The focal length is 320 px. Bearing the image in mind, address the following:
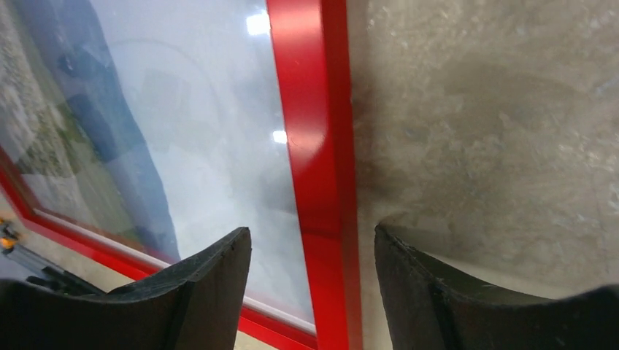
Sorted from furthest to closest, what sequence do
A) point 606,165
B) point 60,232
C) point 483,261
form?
point 60,232
point 483,261
point 606,165

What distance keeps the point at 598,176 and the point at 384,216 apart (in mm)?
76

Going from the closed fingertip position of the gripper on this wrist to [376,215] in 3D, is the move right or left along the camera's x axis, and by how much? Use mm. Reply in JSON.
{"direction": "right", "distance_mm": 30}

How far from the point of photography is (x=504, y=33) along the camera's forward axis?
93 mm

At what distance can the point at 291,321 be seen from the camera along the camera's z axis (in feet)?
0.733

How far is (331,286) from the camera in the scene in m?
0.160

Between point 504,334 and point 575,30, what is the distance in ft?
0.278

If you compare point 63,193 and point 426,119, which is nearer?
point 426,119

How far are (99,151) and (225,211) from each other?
0.123 meters

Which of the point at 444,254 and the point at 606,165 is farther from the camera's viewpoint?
the point at 444,254

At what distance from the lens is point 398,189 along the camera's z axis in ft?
0.443

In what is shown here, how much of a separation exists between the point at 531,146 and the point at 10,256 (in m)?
0.812

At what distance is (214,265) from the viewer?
0.094 m

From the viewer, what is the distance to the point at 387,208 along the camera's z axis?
14.2 cm

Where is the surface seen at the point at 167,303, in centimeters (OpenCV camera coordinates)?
(-3.0, 2.5, 6.4)

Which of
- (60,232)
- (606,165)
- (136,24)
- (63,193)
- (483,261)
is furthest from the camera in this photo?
(60,232)

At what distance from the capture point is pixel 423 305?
80 millimetres

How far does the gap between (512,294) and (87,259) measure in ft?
1.536

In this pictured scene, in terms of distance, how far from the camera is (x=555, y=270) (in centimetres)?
11.9

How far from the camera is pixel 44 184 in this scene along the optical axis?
32.7 centimetres

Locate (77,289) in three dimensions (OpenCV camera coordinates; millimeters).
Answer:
(-348, 161, 457)

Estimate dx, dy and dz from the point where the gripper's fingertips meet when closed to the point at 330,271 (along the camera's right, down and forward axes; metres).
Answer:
(0.009, 0.019, 0.007)

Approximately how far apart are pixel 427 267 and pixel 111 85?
206 millimetres

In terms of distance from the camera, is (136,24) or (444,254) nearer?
(444,254)

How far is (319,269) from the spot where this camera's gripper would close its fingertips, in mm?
22

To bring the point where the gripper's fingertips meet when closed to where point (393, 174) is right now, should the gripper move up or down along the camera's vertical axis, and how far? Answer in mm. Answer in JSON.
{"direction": "up", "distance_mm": 28}

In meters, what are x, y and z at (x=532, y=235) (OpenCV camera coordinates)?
(0.081, 0.021, 0.117)
